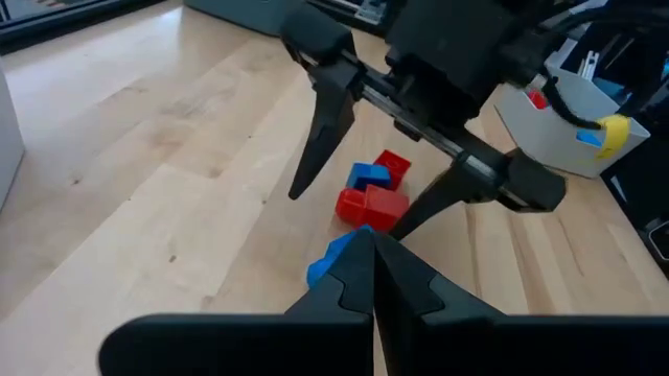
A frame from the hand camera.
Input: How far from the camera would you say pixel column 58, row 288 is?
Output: About 0.193 m.
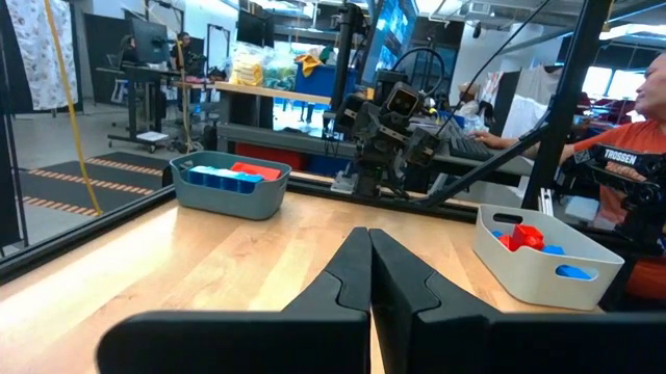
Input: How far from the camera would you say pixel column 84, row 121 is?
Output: About 4.705 m.
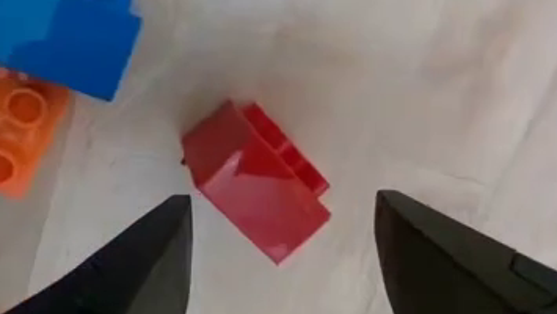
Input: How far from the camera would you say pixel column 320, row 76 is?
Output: About 0.151 m.
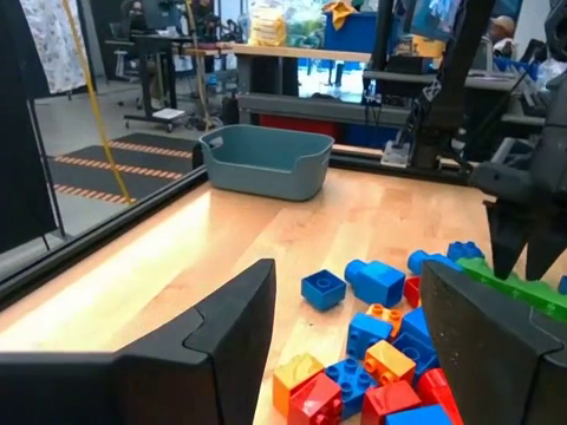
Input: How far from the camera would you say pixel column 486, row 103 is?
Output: About 1.017 m.
